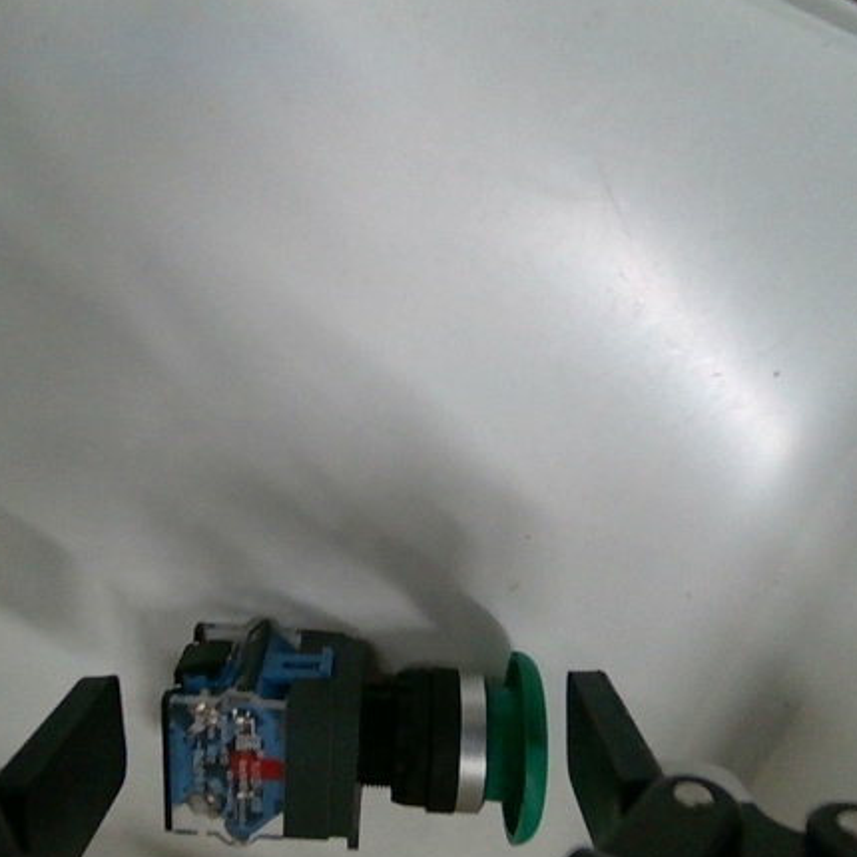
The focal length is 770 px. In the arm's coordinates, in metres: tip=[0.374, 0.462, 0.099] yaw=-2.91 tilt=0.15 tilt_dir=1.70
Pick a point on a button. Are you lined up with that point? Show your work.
Button: at (353, 754)
Going straight down, the gripper lands at: (344, 688)
Error right in the picture ≈ 0.003 m
Error up in the picture ≈ -0.007 m
Picture right, in the arm's axes = (cos(yaw), sin(yaw)) = (cos(-2.91), sin(-2.91)) = (-0.973, -0.230)
Picture up, in the arm's axes = (-sin(yaw), cos(yaw)) = (0.230, -0.973)
Move = error right * picture right + error up * picture up = 0.003 * (-0.973, -0.230) + (-0.007) * (0.230, -0.973) = (-0.005, 0.006) m
New position = tip + move = (0.374, 0.462) + (-0.005, 0.006) = (0.369, 0.468) m
Distance to move = sqrt((-0.005)^2 + 0.006^2) = 0.008 m
Lined up (within 0.02 m)? 0.008 < 0.02, so yes
